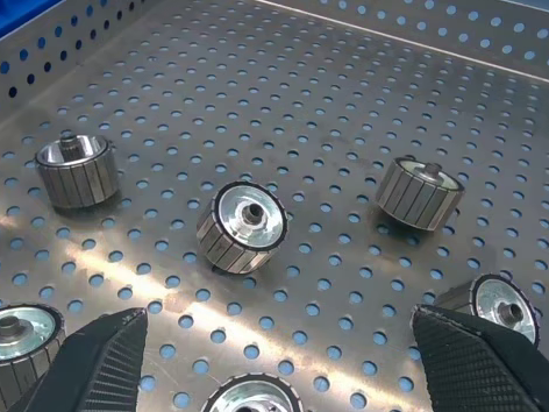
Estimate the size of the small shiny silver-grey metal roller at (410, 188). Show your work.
Physical span: about 3.9 cm
Edges: (385, 176), (453, 209)
Apparent span = sqrt((453 - 385)^2 + (209 - 176)^2) = 76 px
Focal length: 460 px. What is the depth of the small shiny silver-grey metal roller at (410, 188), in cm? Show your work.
Distance from the camera = focal length * physical span / apparent span = 460 * 3.9 / 76 = 23.6 cm
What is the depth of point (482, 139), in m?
0.313
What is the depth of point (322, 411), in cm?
19.0
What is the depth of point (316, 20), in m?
0.401
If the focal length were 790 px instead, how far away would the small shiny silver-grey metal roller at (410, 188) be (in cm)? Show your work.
Distance from the camera = focal length * physical span / apparent span = 790 * 3.9 / 76 = 40.5 cm
